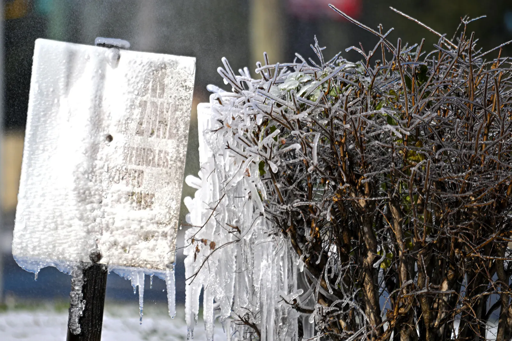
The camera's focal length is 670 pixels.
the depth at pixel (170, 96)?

roughly 1.28 meters

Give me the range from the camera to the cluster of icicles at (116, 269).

roughly 1.30 meters

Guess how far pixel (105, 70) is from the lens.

roughly 1.30 meters

